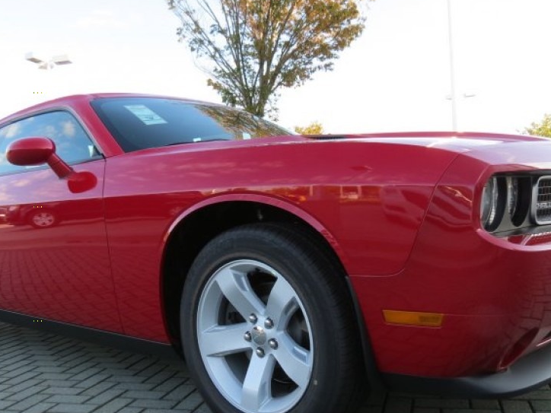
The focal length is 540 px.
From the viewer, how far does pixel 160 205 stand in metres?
2.28

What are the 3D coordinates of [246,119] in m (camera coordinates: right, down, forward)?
(-0.19, -0.56, 3.56)

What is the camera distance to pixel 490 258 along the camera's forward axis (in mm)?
1562

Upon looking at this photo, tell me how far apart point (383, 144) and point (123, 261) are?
129 centimetres

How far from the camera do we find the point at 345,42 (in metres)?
12.5

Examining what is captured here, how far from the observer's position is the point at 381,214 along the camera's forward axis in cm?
170

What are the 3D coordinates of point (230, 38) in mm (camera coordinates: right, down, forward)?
(-982, -3697, 12134)

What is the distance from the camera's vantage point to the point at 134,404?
2581 millimetres

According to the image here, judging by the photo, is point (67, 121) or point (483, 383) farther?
point (67, 121)

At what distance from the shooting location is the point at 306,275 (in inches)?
73.3

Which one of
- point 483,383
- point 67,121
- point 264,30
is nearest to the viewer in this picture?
point 483,383

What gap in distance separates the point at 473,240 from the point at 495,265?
0.09 metres

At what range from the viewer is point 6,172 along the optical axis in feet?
11.0

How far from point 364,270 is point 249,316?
571mm

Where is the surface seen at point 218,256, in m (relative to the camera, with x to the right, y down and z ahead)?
(-0.22, 0.20, 2.11)

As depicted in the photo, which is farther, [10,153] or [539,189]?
[10,153]

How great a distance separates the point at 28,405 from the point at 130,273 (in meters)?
0.95

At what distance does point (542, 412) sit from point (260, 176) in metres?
1.46

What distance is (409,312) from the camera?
5.53 feet

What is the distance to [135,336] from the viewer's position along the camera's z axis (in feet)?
8.22

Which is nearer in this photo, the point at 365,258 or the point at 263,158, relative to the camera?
the point at 365,258

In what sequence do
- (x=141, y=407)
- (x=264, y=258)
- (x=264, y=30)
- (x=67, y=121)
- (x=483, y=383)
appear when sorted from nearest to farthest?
(x=483, y=383), (x=264, y=258), (x=141, y=407), (x=67, y=121), (x=264, y=30)

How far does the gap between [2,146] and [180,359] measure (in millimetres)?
2186
